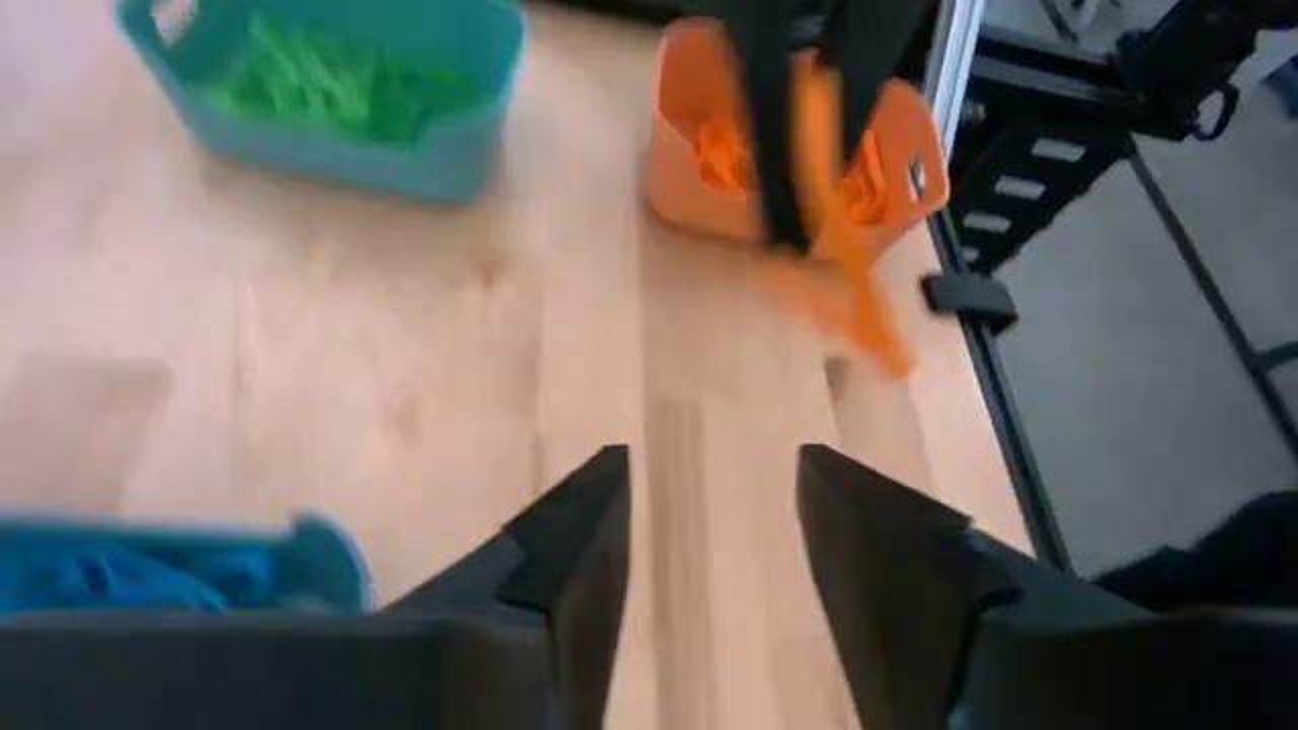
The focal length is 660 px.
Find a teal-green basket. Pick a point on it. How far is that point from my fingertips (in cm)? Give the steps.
Where the fingertips would meet: pixel (715, 486), depth ≈ 11.0 cm
Teal-green basket: pixel (461, 33), depth ≈ 33.5 cm
Forward = object depth − fingertip depth = 33.5 − 11.0 = 22.5 cm
Right of the fingertips ≈ -10.9 cm
Down from the fingertips ≈ -19.3 cm
Total distance = √(forward² + right² + down²) = √(22.5² + (-10.9)² + (-19.3)²) = 31.6 cm
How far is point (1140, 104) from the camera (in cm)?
51.8
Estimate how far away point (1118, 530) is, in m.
1.36
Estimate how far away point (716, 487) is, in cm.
28.3
